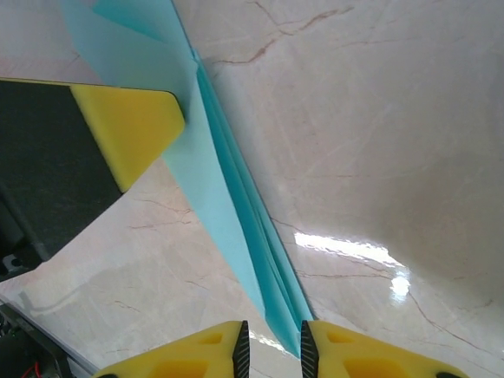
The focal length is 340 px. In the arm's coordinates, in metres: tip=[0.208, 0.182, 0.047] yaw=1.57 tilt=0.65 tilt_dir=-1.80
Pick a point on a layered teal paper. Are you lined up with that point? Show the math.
Layered teal paper: at (133, 41)
Spot straight below the gripper: (339, 278)
Error right in the image ~ -0.105 m
Error up in the image ~ 0.088 m
Image right, in the arm's axes = (cos(yaw), sin(yaw)) = (cos(1.57), sin(1.57)) = (0.001, 1.000)
Image up, in the arm's axes = (-sin(yaw), cos(yaw)) = (-1.000, 0.001)
Move = error right * image right + error up * image up = -0.105 * (0.001, 1.000) + 0.088 * (-1.000, 0.001) = (-0.088, -0.105) m
Target = tip + move = (0.208, 0.182) + (-0.088, -0.105) = (0.120, 0.077) m
Distance to move = sqrt((-0.088)**2 + (-0.105)**2) = 0.137 m
Lined up (within 0.02 m)? 0.137 >= 0.02, so no
